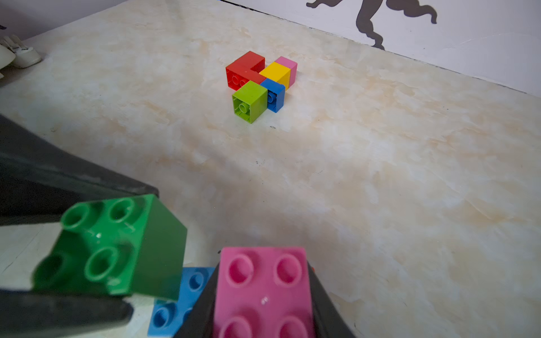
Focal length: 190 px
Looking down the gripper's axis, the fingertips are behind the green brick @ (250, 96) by 20 cm.
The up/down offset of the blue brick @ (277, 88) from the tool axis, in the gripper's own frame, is 6 cm up.
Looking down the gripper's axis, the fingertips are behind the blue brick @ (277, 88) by 21 cm.
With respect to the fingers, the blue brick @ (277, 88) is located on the right.
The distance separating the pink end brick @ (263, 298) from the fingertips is 3 cm.
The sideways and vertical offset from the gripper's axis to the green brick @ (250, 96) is 2 cm left and 5 cm up.
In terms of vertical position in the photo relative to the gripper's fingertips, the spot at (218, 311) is further down.
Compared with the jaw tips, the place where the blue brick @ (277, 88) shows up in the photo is higher.
